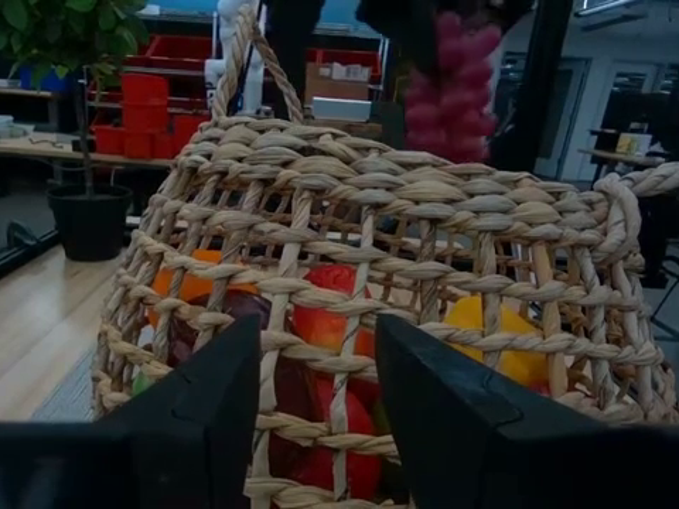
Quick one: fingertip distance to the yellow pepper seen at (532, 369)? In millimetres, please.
124 millimetres.
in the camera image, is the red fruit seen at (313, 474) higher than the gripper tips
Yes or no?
No.
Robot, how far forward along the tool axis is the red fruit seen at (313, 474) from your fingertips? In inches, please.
1.6 inches.
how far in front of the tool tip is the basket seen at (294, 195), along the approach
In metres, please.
0.088 metres.
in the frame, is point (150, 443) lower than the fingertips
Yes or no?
Yes.
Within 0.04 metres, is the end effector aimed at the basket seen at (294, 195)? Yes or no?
Yes.
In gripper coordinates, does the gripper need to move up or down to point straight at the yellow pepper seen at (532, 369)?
Down.
